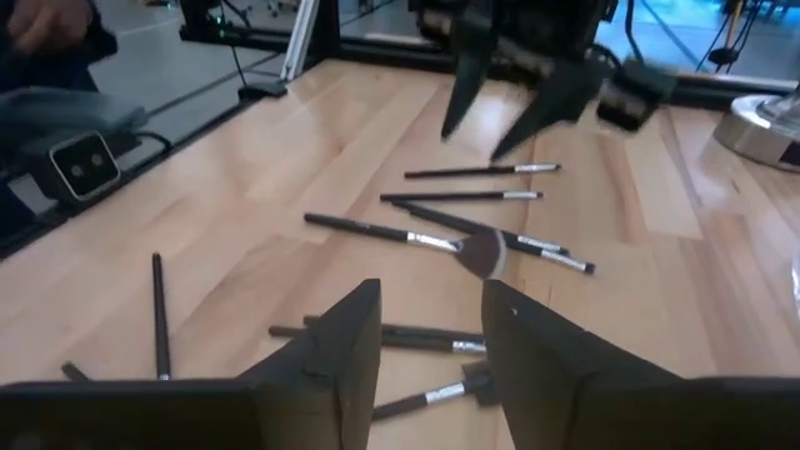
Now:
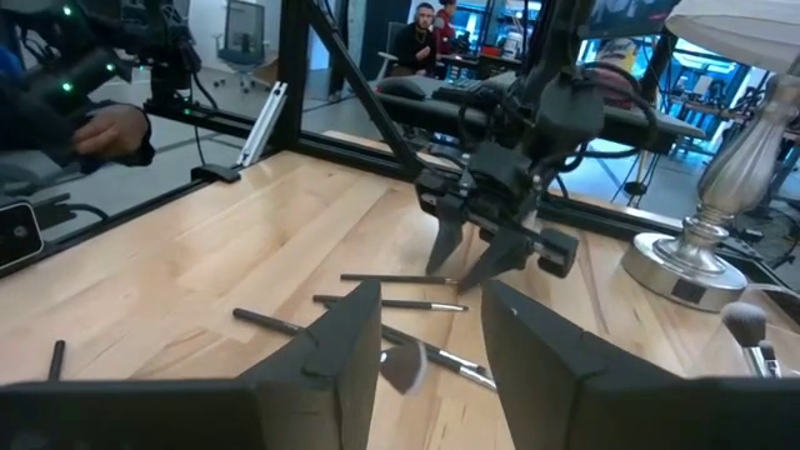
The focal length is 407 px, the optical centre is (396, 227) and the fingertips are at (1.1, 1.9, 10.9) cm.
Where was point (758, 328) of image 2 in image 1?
out of view
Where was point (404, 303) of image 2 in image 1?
[474, 193]
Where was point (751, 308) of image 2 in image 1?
out of view
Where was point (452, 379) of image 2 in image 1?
[534, 262]
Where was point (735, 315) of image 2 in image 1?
out of view
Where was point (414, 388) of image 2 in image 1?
[495, 272]
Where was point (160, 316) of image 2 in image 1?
[237, 227]
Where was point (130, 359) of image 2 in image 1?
[217, 267]
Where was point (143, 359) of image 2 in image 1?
[229, 266]
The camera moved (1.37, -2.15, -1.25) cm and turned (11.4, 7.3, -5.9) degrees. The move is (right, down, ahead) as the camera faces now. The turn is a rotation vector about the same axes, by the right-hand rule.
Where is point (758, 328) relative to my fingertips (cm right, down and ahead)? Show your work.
In image 1: out of view, so can't triangulate
Depth by eye ≈ 24.3 cm
Right of the camera ≈ 21.9 cm
Down from the camera ≈ 6.1 cm
Offset = (right, down, depth) − fingertips = (21.9, 6.1, 24.3) − (1.1, 1.9, 10.9) = (20.8, 4.2, 13.4) cm
Between the fingers? no
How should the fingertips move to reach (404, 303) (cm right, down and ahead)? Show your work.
In image 1: (474, 193)
Lens distortion: small
Without the rotation = (474, 193) rotated by (-11.4, -7.3, 5.9) degrees = (420, 280)
Parallax in y = 280 − 303 = -23 px
Pixels from centre = 280 − 227 = 53 px
Depth = (focal length × move down − pixels from centre × move ahead) ÷ parallax = (407 × (-2.15) − 53 × (-1.25)) ÷ (-23) = (-875.05 − (-66.25)) ÷ (-23) = -808.8 ÷ (-23) = 35.2 cm
Right of the camera = (x − centre x) × depth ÷ focal length = (404 − 396) × 35.2 ÷ 407 = 0.7 cm
Down from the camera = (y − centre y) × depth ÷ focal length = (303 − 227) × 35.2 ÷ 407 = 6.6 cm
Offset = (right, down, depth) − fingertips = (0.7, 6.6, 35.2) − (1.1, 1.9, 10.9) = (-0.4, 4.7, 24.3) cm
Between the fingers? no
